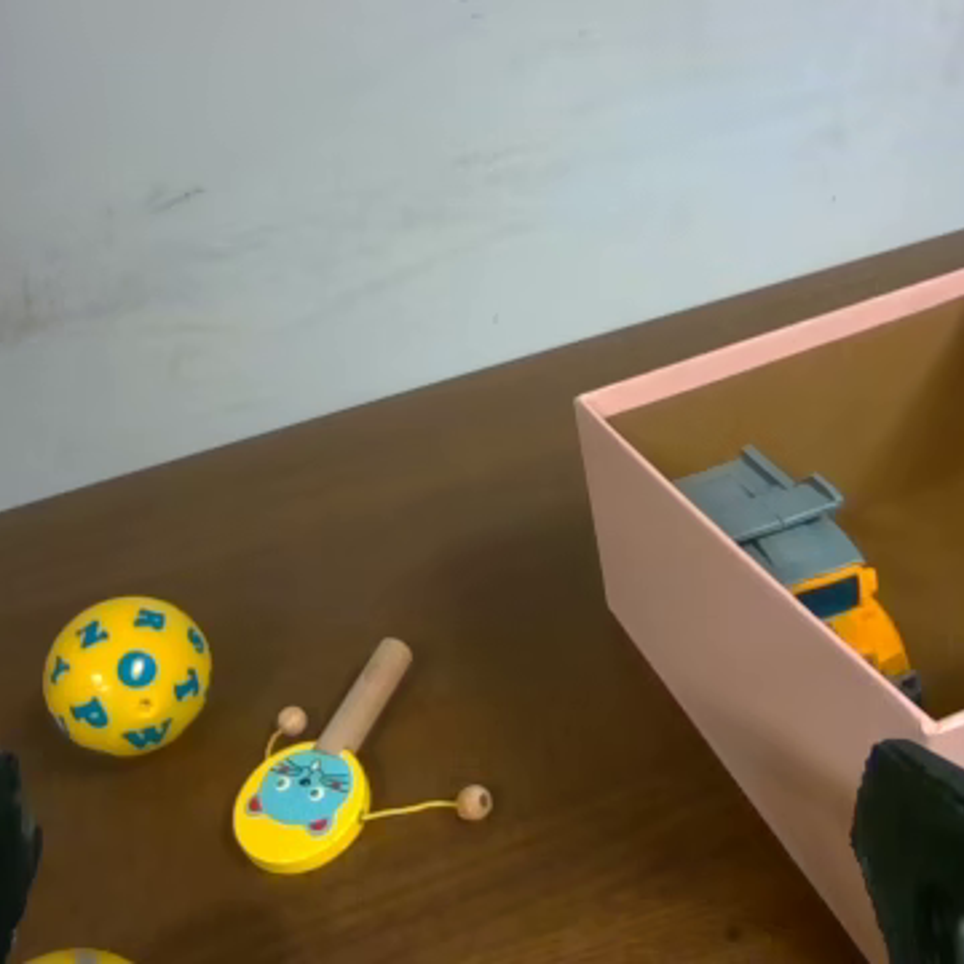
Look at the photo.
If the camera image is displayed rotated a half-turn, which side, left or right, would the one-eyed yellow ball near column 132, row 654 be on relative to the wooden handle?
Right

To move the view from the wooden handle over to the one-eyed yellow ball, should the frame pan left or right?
Left

